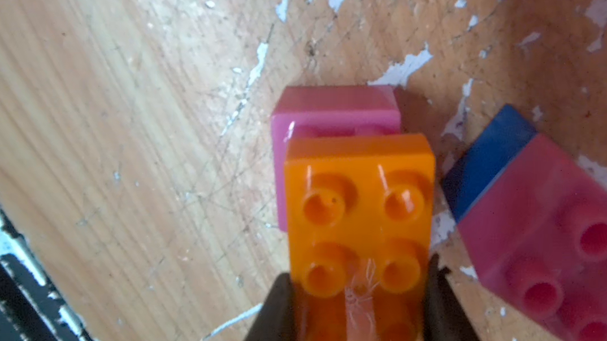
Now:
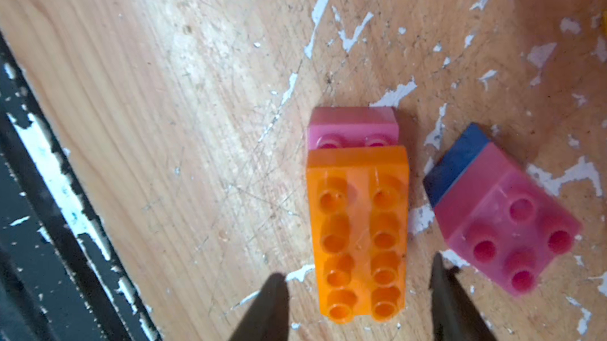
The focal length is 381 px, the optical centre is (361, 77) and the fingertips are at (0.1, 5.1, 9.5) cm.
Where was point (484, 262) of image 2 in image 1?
[539, 311]
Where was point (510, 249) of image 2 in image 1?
[570, 286]
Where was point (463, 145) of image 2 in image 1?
[496, 134]
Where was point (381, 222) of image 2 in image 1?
[394, 244]
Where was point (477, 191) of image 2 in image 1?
[521, 200]
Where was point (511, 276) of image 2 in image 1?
[577, 329]
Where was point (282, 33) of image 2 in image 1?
out of view
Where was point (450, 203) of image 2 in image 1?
[483, 217]
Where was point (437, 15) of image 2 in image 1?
out of view
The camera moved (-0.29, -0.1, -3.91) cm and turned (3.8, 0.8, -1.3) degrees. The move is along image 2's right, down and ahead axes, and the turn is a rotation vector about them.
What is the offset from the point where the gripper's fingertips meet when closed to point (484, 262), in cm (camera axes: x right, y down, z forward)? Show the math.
Same point in image 1: (539, 311)
Lens distortion: small
With the camera's turn undone = (539, 311) rotated by (-3.8, -0.8, 1.3) degrees = (535, 350)
Disparity in y = 350 - 262 = 88 px
Pixels from centre = 350 - 77 = 273 px
Depth = (focal length · move down - pixels from centre · move ahead) / disparity = (381 · (-0.1) - 273 · (-3.91)) / 88 = (-38.1 - (-1067.43)) / 88 = 1029.33 / 88 = 11.7 cm
Right of the camera ≈ 3.8 cm
Down from the camera ≈ 5.3 cm
From the fingertips = (right, down, depth) - fingertips = (3.8, 5.3, 11.7) - (0.1, 5.1, 9.5) = (3.7, 0.2, 2.2) cm
Would the fingertips close on that exact spot? no
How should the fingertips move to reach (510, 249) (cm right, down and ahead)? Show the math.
Same point in image 1: (570, 286)
Lens distortion: small
With the camera's turn undone = (570, 286) rotated by (-3.8, -0.8, 1.3) degrees = (566, 323)
Disparity in y = 323 - 249 = 74 px
Pixels from centre = 323 - 77 = 246 px
Depth = (focal length · move down - pixels from centre · move ahead) / disparity = (381 · (-0.1) - 246 · (-3.91)) / 74 = (-38.1 - (-961.86)) / 74 = 923.76 / 74 = 12.5 cm
Right of the camera ≈ 4.9 cm
Down from the camera ≈ 5.3 cm
From the fingertips = (right, down, depth) - fingertips = (4.9, 5.3, 12.5) - (0.1, 5.1, 9.5) = (4.8, 0.2, 3.0) cm
Would the fingertips close on that exact spot? no
